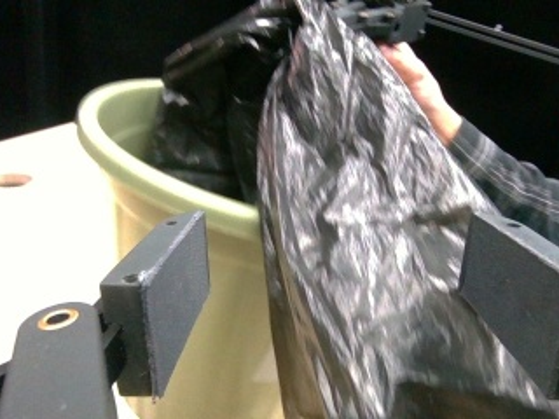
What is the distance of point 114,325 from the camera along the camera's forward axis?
70mm

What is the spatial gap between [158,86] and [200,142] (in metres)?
0.064

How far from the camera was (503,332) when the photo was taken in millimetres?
83

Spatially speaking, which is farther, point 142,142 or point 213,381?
point 142,142

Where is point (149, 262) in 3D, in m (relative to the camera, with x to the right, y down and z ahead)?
(-0.025, 0.010, 0.075)

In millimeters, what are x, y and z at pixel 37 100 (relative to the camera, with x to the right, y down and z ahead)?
(-953, -432, 1548)

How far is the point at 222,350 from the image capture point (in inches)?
7.83

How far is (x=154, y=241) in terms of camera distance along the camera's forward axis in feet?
0.276

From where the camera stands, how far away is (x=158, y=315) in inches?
2.90

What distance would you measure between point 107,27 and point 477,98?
55.64 inches

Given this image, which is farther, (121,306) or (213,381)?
(213,381)

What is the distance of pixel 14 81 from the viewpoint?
147.6 centimetres

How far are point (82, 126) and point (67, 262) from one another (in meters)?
0.245

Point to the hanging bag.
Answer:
[351,217]

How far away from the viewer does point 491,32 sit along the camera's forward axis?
1074 millimetres

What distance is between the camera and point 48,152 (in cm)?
56.5

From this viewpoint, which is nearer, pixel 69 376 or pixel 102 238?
pixel 69 376
